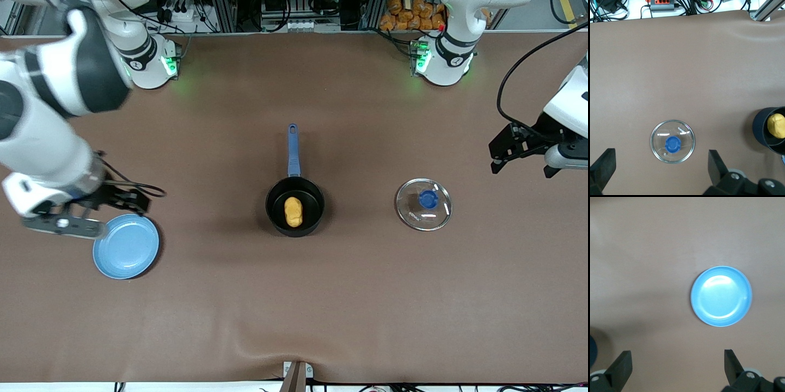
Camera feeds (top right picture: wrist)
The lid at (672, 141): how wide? 6.8 inches
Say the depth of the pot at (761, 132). 21.7 inches
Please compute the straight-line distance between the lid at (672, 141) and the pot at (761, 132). 12.5 inches
